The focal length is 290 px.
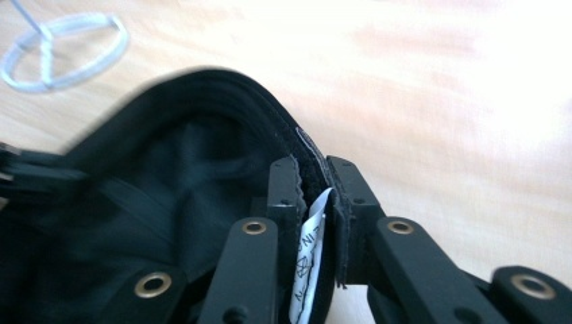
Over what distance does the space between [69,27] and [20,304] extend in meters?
0.344

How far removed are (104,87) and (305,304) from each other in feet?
0.998

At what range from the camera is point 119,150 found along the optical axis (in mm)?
208

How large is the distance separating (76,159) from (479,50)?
1.122 feet

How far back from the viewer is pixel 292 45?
299 mm

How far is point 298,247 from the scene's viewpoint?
8.0 cm

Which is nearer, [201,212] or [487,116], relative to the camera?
[201,212]

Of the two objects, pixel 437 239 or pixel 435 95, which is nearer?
pixel 437 239

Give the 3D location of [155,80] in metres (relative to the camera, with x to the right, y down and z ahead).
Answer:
(-0.128, -0.080, 0.288)

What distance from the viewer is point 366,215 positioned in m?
0.076

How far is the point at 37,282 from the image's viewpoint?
17.8cm

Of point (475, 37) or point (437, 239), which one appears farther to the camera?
point (475, 37)

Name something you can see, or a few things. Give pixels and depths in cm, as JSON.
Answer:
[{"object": "white care label", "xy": [308, 261], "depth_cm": 8.0}]

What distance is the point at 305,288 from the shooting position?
7.9 centimetres

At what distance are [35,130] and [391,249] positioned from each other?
0.323m

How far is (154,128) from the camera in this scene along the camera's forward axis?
0.698 ft

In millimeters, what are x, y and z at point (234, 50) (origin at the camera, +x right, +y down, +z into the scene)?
(-53, -115, 305)

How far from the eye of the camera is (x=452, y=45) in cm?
27.3
